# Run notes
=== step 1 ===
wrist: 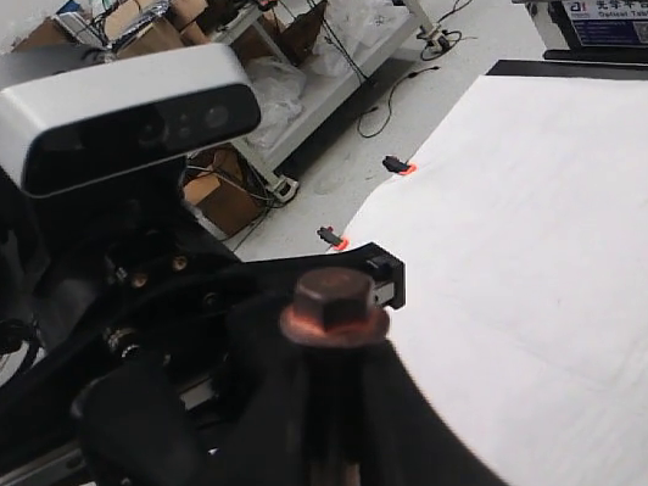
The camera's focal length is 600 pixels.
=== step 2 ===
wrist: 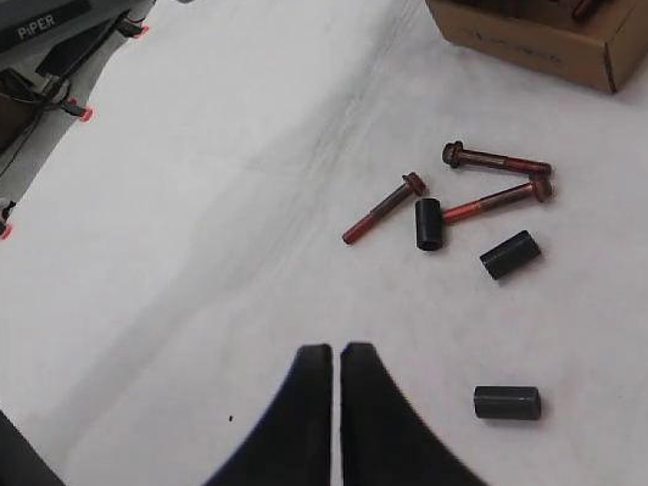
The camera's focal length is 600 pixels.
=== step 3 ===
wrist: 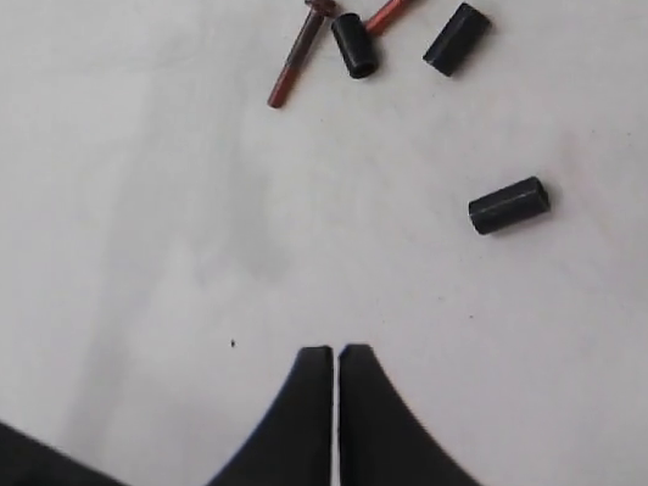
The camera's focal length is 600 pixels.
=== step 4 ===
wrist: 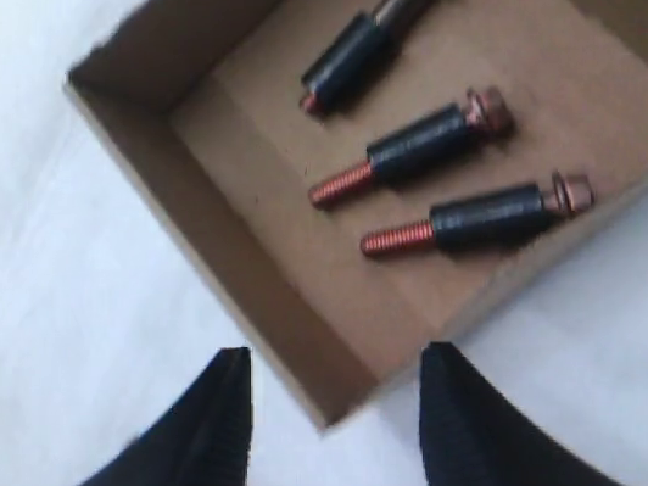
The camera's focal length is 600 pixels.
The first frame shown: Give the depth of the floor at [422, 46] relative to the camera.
9 ft
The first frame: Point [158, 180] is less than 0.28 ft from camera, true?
No
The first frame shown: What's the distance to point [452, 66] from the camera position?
8 ft
